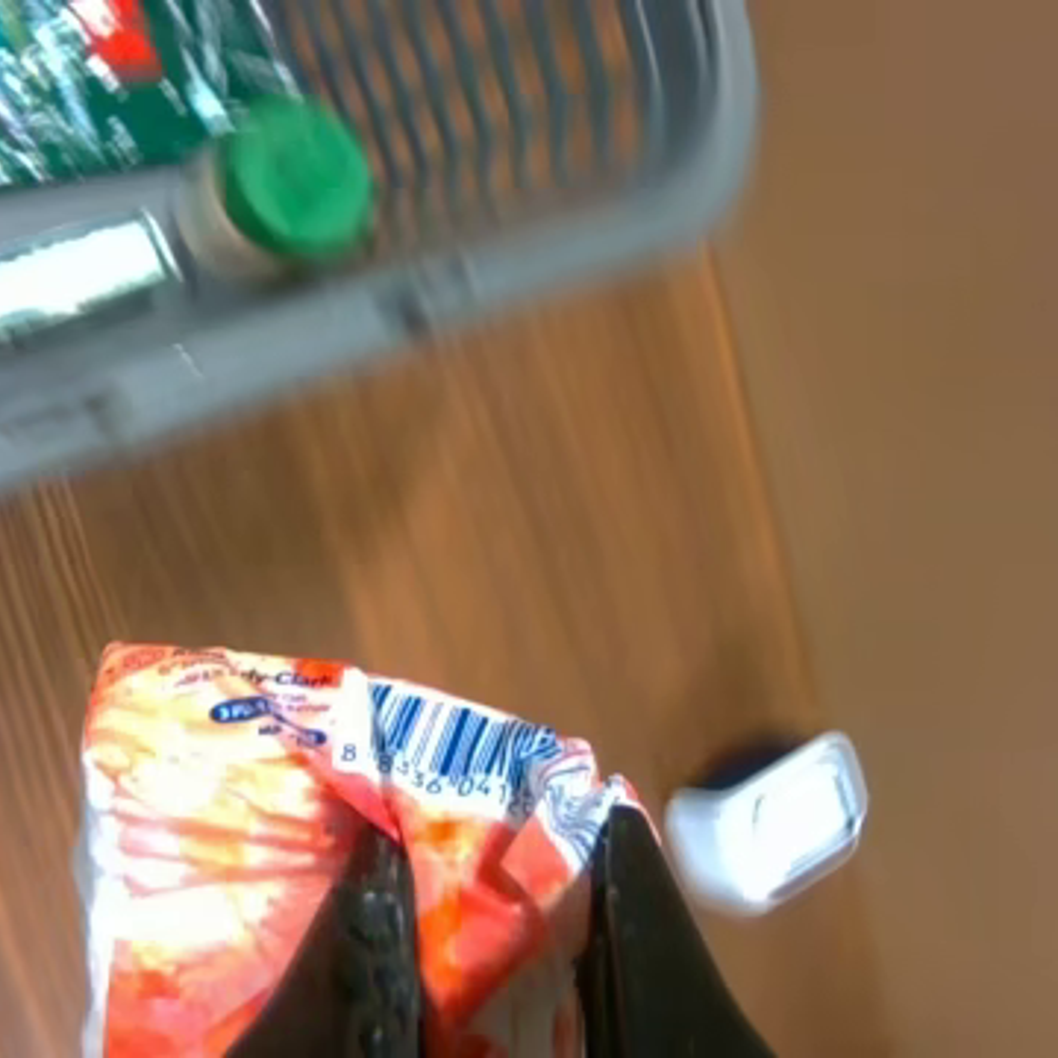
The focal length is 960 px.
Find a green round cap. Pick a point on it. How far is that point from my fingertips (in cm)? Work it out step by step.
Where the fingertips would meet: at (501, 868), depth ≈ 9.5 cm
Green round cap: at (289, 157), depth ≈ 41.3 cm
Ahead = object depth - fingertip depth = 41.3 - 9.5 = 31.8 cm
Right of the fingertips ≈ -9.5 cm
Down from the fingertips ≈ -19.6 cm
Total distance = √(ahead² + right² + down²) = √(31.8² + (-9.5)² + (-19.6)²) = 38.5 cm
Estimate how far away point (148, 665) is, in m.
0.106
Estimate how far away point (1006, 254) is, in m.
0.579
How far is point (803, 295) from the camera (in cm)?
70.0
